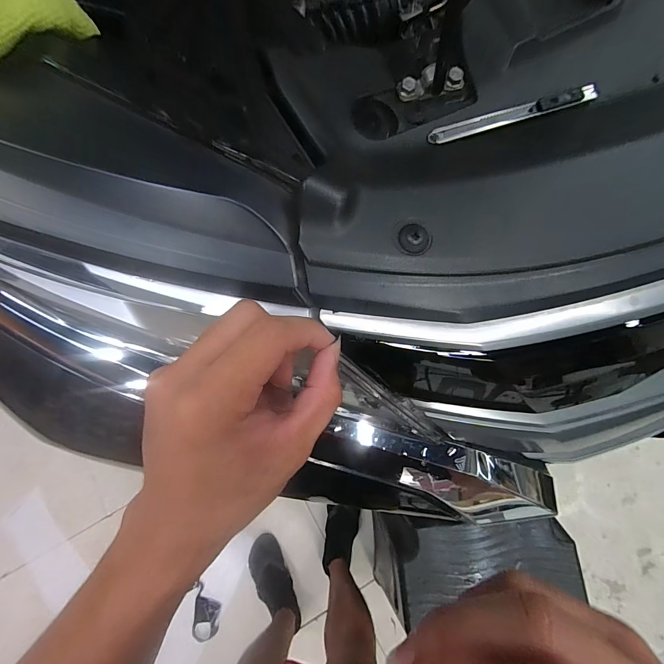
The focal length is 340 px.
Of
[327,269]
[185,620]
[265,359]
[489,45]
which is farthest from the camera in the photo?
[185,620]

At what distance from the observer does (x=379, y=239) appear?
0.189m

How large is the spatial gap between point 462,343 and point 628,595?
1.445m

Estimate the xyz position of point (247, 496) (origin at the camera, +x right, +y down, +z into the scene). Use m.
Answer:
(-0.039, 0.077, 0.158)

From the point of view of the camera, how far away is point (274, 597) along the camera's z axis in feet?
3.343

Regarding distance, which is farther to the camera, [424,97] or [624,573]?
[624,573]

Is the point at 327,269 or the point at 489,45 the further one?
the point at 489,45

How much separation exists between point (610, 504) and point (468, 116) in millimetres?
1416

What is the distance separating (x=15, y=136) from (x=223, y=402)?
0.698 feet

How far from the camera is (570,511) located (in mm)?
1169

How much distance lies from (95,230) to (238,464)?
157 millimetres

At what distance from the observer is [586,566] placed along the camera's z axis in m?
1.124

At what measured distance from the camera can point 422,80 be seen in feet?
0.780

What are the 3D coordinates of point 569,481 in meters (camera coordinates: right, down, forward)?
(0.829, 0.521, 1.178)

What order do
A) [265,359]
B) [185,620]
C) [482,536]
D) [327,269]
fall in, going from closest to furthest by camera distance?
1. [265,359]
2. [327,269]
3. [482,536]
4. [185,620]

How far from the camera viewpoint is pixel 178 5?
212 millimetres

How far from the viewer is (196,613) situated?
1046 mm

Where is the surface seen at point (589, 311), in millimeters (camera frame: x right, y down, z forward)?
(155, -12, 203)

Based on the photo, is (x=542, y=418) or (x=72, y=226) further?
(x=542, y=418)

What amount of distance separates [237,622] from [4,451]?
116.3cm

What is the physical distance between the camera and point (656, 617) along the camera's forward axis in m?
1.064

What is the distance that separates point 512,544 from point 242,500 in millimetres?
835

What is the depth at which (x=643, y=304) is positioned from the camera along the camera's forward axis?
0.664ft
